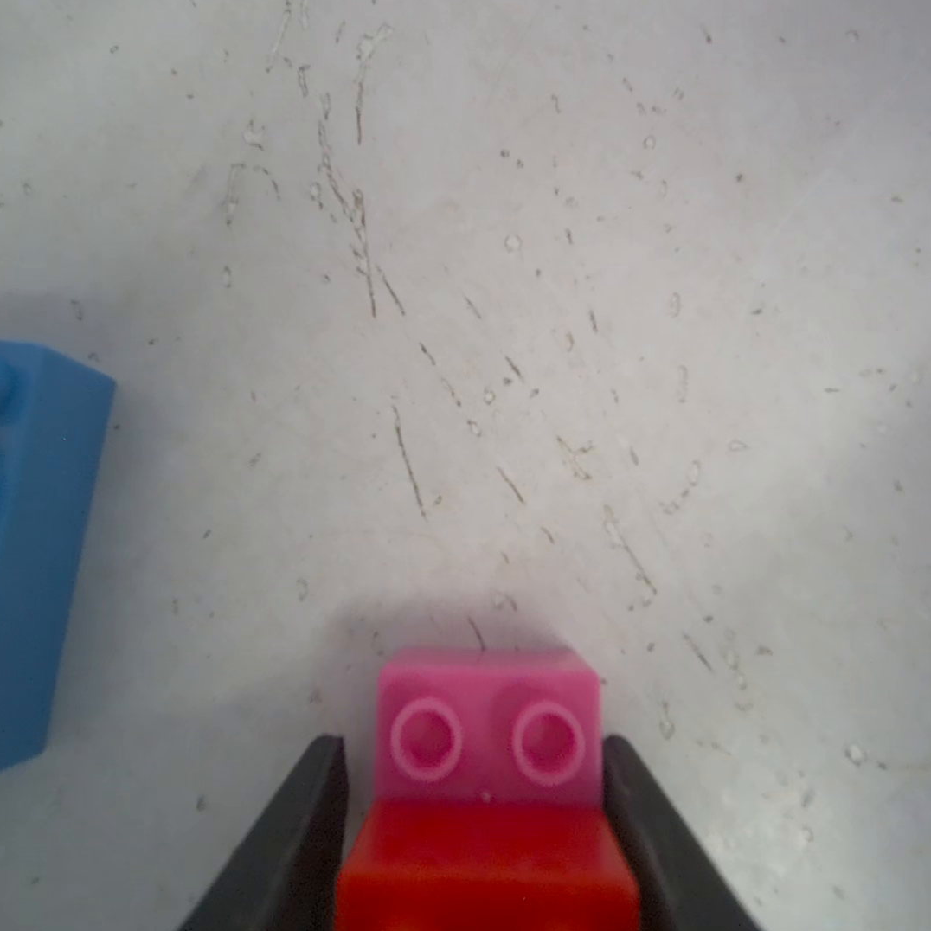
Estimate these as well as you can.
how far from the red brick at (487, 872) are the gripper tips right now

I'd put it at 1.0 inches.

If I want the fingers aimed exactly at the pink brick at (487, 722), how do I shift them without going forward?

0.1 inches to the right and 0.6 inches up to line up with the pink brick at (487, 722).

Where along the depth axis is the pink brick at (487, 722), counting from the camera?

That's 3.4 inches.

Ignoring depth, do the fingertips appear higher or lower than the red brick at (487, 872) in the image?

In the image, the fingertips appear higher than the red brick at (487, 872).

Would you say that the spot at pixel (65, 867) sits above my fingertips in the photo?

No.

